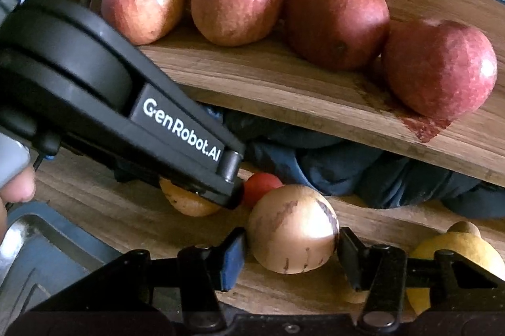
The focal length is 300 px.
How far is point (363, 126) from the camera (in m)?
0.154
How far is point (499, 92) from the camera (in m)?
0.193
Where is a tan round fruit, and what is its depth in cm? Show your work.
Position in the image: (292, 228)
Edges: (248, 244), (336, 215)
Span in the image = √((336 − 248)² + (244 − 215)²) = 93 px
Physical span ≈ 4.2 cm
Distance from the camera = focal length × physical span / span in the image = 300 × 4.2 / 93 = 13.5 cm
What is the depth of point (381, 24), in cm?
15.2
